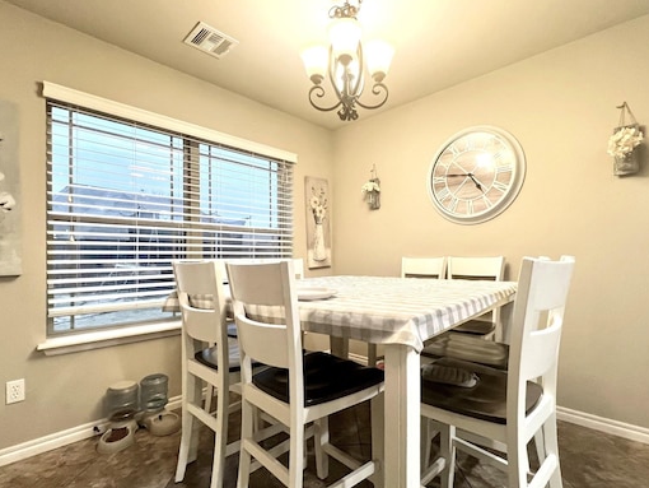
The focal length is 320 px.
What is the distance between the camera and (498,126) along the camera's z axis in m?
2.29

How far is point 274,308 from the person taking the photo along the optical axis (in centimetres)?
105

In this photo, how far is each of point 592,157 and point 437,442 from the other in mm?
1948

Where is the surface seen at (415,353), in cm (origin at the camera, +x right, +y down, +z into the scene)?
(23, 28, 78)

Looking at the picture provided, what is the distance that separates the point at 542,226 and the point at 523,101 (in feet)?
2.91

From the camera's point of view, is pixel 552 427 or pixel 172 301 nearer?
pixel 552 427

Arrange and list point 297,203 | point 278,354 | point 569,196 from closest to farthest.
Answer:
point 278,354 → point 569,196 → point 297,203

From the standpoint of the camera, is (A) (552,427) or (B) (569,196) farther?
(B) (569,196)

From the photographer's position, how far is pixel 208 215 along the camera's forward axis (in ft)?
8.37

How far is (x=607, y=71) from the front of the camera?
6.07 feet

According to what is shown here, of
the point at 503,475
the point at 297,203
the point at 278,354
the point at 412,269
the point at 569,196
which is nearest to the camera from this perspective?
the point at 278,354

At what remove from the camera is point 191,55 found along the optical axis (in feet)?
7.34

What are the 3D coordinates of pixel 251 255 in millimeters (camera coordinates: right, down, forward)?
(-632, 109, 2839)

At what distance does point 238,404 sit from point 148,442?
23.3 inches

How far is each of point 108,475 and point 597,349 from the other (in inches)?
110

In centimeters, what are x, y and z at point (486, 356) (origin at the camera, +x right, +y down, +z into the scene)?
(72, 49, 134)

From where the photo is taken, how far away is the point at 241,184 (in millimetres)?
2785

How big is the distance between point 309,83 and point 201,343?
2.09m

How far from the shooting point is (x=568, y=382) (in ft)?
6.38

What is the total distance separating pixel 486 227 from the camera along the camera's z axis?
7.68 feet

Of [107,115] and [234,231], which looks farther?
[234,231]

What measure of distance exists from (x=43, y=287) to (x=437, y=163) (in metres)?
2.77

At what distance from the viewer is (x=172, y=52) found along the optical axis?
2212 millimetres
